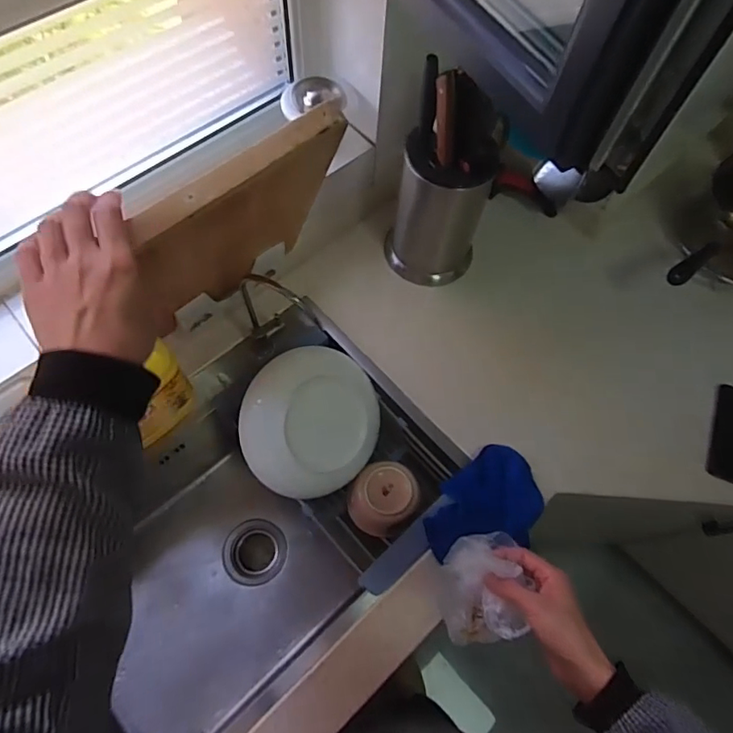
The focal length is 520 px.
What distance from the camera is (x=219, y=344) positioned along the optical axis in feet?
2.626

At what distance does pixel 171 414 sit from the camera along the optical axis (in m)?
0.753

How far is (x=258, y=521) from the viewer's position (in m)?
0.955

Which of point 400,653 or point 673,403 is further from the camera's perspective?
point 673,403

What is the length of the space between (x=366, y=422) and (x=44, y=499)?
0.511 meters

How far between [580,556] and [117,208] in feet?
5.400

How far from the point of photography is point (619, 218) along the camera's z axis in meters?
0.958

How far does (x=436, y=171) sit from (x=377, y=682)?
0.699 metres

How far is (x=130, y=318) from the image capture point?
0.352m

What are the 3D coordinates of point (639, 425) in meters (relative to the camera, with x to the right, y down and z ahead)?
(0.522, 0.113, 0.993)

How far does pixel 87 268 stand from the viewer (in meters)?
0.353

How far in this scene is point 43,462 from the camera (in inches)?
11.79

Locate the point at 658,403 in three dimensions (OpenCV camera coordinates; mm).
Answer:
(538, 68, 958)

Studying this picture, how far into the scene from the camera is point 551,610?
491mm

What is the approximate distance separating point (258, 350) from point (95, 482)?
0.543 m

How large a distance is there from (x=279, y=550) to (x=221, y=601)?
0.405 ft

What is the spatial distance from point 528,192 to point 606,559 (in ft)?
3.741

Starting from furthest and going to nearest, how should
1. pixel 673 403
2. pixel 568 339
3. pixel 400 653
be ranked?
pixel 568 339
pixel 673 403
pixel 400 653

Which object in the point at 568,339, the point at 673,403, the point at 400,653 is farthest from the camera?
the point at 568,339

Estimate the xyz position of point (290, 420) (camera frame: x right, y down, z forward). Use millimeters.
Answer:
(-104, 73, 708)

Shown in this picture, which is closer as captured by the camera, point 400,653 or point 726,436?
point 400,653

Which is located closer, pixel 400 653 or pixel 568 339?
pixel 400 653

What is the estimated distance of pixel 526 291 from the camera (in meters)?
1.080
